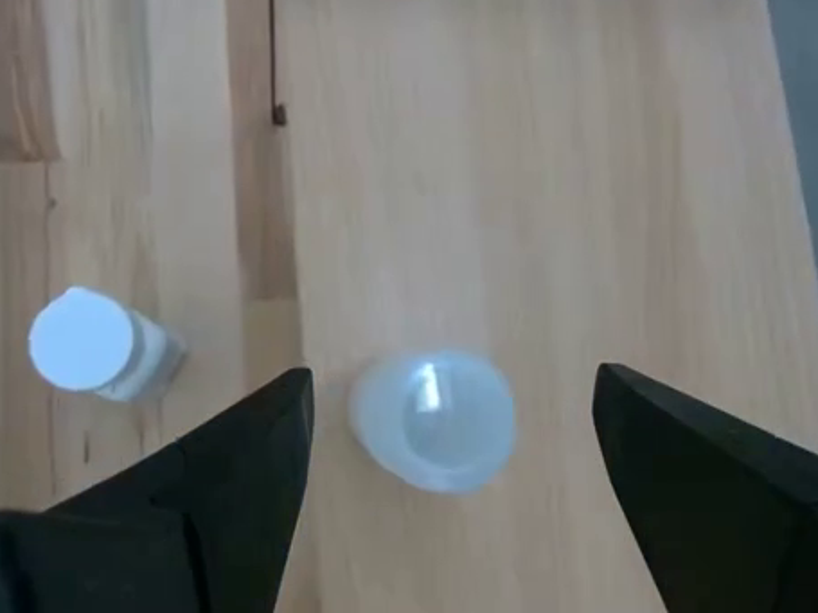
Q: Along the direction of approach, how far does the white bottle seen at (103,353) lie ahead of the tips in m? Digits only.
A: 0.110
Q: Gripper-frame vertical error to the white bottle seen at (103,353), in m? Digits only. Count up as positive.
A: -0.046
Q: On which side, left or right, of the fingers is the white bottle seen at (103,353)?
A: left
